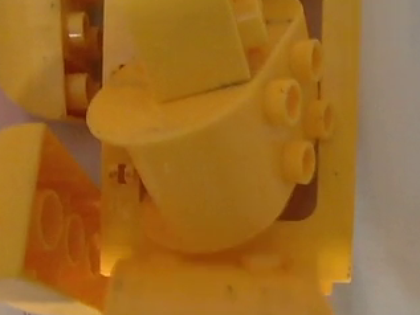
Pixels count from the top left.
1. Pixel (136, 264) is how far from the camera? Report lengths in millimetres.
around 124 mm
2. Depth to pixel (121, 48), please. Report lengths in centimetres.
around 12.4 cm
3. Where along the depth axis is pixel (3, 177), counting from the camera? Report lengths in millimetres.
around 104 mm
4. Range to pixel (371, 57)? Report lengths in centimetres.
around 13.0 cm
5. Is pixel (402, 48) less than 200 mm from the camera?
yes
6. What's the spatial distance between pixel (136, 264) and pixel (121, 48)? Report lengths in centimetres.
around 5.2 cm
